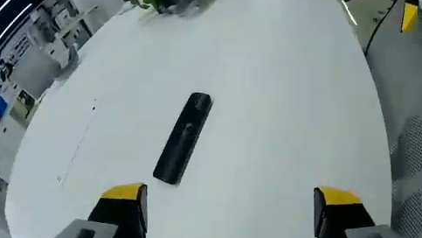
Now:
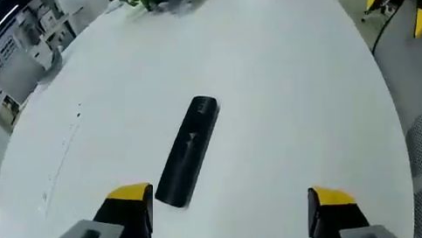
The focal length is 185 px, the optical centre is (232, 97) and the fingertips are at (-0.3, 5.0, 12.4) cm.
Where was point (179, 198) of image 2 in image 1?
[172, 176]
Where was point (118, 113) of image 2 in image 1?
[128, 107]
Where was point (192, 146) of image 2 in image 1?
[186, 134]
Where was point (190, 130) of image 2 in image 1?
[186, 121]
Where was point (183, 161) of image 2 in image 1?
[178, 146]
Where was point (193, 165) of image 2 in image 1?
[186, 151]
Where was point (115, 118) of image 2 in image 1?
[126, 112]
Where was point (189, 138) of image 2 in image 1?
[184, 127]
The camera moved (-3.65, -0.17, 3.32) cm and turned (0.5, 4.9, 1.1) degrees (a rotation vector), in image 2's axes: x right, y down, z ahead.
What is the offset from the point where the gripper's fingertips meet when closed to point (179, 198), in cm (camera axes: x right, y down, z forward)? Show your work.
In image 1: (172, 176)
Lens distortion: large, but it has little effect on this depth
Without the rotation = (172, 176) rotated by (-0.5, -4.9, -1.1) degrees = (155, 182)
Parallax in x = 155 - 179 = -24 px
Pixels from centre = 155 - 232 = -77 px
Depth = (focal length * move right - pixels from centre * move ahead) / parallax = (185 * (-3.65) - (-77) * 3.32) / (-24) = (-675.25 - (-255.64)) / (-24) = -419.61 / (-24) = 17.5 cm
Right of the camera ~ -5.8 cm
Down from the camera ~ 11.1 cm
Offset = (right, down, depth) - fingertips = (-5.8, 11.1, 17.5) - (-0.3, 5.0, 12.4) = (-5.5, 6.1, 5.1) cm
Between the fingers? no
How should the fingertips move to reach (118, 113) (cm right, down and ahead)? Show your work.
In image 1: (128, 107)
Lens distortion: too large to triangulate
Estimated depth ~ 27.8 cm
Right of the camera ~ -20.0 cm
Down from the camera ~ 2.8 cm
Offset = (right, down, depth) - fingertips = (-20.0, 2.8, 27.8) - (-0.3, 5.0, 12.4) = (-19.7, -2.2, 15.4) cm
Between the fingers? no
